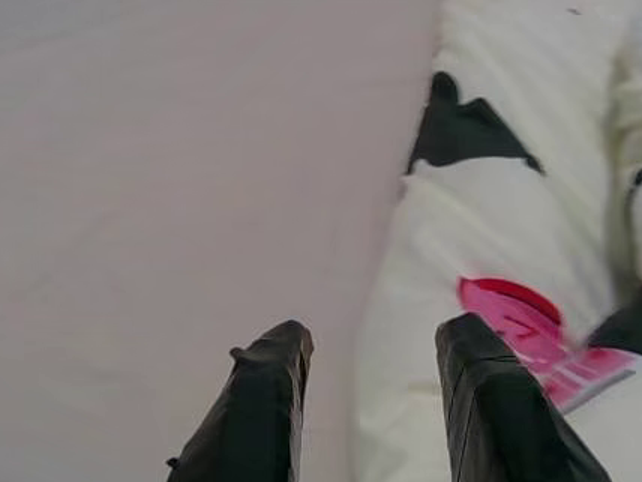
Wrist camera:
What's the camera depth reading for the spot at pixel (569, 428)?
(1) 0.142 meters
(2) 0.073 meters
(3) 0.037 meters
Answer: 2
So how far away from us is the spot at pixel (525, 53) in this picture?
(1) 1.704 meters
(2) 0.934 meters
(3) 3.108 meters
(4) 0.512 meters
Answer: 4
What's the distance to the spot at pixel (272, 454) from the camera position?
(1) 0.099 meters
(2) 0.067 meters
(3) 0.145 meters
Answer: 2
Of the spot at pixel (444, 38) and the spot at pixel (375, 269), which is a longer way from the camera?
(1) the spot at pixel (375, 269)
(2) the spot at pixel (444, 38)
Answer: 2
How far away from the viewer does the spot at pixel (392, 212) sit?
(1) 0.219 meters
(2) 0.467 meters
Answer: 2
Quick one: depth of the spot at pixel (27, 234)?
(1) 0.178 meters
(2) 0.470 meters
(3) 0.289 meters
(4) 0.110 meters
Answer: 2
